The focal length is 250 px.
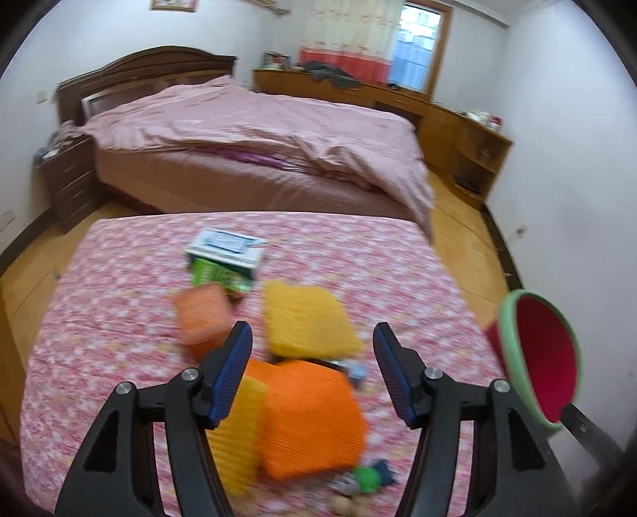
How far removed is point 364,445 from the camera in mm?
141

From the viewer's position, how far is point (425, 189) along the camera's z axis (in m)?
0.69

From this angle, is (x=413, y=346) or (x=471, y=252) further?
(x=471, y=252)

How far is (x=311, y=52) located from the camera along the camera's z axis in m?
2.40

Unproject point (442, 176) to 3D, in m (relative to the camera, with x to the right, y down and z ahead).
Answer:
(1.444, -0.979, 2.408)

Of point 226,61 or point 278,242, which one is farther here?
point 226,61

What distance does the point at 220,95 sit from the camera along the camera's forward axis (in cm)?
165.8

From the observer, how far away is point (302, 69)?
8.167ft

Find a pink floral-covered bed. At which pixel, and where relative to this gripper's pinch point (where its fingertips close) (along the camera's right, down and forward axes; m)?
[120,302], offset (-0.219, 0.010, 0.077)

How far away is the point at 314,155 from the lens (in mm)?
714

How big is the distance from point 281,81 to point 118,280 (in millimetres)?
3347

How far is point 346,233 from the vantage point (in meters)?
0.35

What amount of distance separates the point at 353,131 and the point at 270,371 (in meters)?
1.13

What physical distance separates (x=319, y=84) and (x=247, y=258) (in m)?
3.11

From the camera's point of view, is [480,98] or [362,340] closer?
[362,340]

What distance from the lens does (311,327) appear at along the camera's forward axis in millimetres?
199

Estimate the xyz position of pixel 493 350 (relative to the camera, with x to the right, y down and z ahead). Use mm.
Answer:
(227, 113, 237)

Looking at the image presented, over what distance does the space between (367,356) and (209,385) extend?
0.18 meters

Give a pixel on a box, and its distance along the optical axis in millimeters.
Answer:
(227, 251), 266 millimeters
